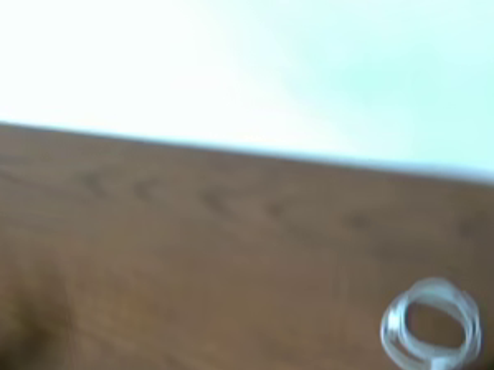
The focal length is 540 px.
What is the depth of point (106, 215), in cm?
74.5
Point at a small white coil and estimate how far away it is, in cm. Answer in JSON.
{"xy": [428, 360], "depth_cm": 55.2}
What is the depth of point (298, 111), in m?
0.70
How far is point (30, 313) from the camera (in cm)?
65.2
